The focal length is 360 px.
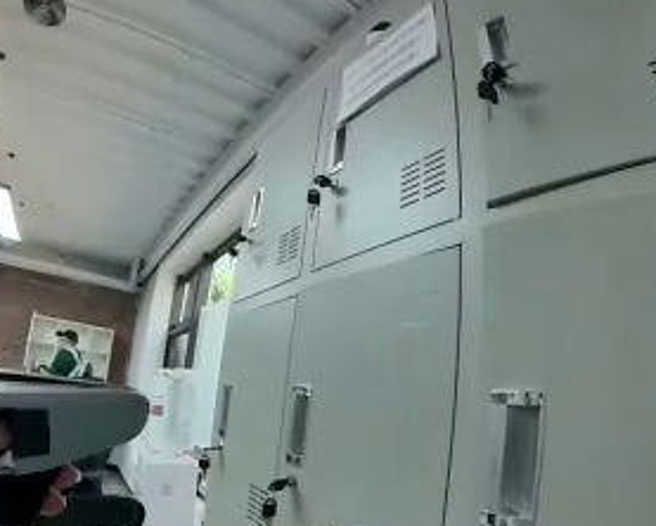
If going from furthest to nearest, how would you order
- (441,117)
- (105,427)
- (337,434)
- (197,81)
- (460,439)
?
1. (197,81)
2. (441,117)
3. (337,434)
4. (460,439)
5. (105,427)

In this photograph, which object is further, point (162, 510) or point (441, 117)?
point (162, 510)

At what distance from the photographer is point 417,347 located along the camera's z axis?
13.56 inches

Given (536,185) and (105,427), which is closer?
(105,427)

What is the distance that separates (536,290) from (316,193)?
14.53 inches

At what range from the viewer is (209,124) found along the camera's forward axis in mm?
2425

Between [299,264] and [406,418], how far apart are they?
13.04 inches

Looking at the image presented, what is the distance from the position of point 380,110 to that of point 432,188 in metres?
0.211

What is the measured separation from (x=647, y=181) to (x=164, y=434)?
1912 millimetres

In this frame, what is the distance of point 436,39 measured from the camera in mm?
496

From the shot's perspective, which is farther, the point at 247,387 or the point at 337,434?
the point at 247,387

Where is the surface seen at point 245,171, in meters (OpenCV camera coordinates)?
(-0.566, -0.640, 2.514)

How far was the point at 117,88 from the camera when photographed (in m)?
2.057

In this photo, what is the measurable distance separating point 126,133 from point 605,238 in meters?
2.920

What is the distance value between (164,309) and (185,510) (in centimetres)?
283.9

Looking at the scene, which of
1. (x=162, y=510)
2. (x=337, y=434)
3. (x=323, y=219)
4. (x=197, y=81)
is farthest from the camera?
(x=197, y=81)

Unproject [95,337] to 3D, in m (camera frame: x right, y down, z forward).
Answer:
(-2.758, 0.754, 3.778)

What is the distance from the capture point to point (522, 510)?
0.639 ft

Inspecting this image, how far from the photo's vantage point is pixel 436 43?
0.491 m

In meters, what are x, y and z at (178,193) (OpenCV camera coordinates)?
(-1.337, -0.669, 3.214)

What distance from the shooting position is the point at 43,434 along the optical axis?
0.343 ft

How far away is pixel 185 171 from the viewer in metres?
2.926

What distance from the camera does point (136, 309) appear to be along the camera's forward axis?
4.189 meters
